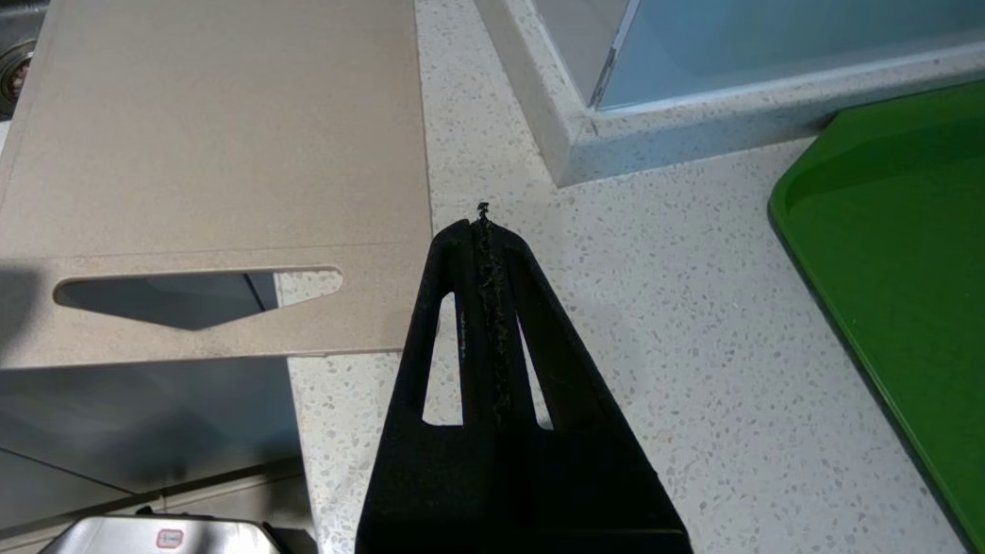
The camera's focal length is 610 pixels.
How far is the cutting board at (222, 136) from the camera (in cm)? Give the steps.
Actual span ≈ 25.6 cm
Edges: (3, 148), (422, 126)
Apparent span = √((422 − 3)² + (148 − 126)²) = 420 px
Distance from the camera = focal length × actual span / apparent span = 610 × 25.6 / 420 = 37.2 cm
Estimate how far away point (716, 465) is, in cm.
28.9
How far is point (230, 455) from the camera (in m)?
0.977
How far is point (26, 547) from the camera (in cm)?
106.3
